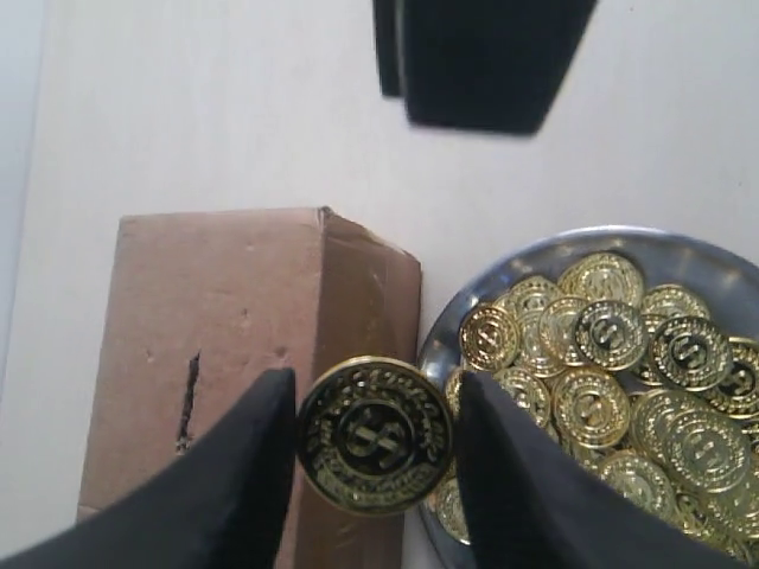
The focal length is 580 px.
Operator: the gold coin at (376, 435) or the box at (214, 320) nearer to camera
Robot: gold coin
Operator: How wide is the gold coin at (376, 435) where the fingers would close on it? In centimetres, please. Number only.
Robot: 3.0
